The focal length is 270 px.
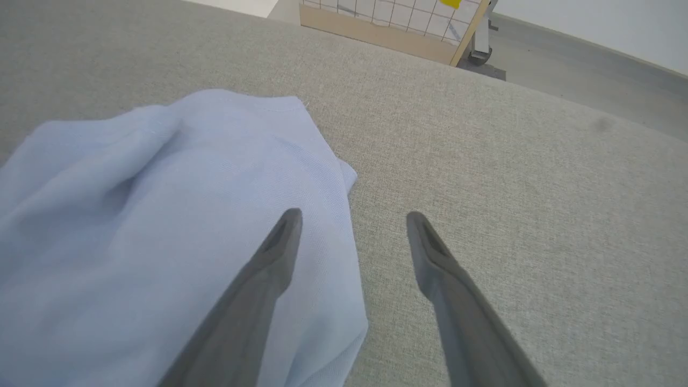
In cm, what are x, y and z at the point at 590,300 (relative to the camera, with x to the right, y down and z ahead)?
(17.1, 7.3, 17.7)

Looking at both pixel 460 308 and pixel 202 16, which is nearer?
pixel 460 308

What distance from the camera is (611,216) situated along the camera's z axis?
204mm

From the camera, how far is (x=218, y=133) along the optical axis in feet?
0.61

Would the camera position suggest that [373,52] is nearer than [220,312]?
No

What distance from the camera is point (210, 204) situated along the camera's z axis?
0.16 m

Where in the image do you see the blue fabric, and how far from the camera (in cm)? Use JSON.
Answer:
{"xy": [162, 226], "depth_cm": 14.6}

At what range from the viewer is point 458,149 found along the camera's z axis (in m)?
0.21

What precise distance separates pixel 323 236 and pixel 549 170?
0.20 metres

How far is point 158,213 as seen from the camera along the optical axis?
0.15 metres

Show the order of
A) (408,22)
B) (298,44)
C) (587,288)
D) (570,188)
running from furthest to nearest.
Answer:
(408,22), (298,44), (570,188), (587,288)

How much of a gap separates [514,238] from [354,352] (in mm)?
136

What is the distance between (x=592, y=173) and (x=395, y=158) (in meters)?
0.17

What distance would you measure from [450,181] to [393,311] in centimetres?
10.4

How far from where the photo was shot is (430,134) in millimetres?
219

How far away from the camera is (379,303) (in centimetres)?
16.4

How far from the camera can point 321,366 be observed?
13.7 cm

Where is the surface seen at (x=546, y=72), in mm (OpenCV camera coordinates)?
(560, -338, 710)
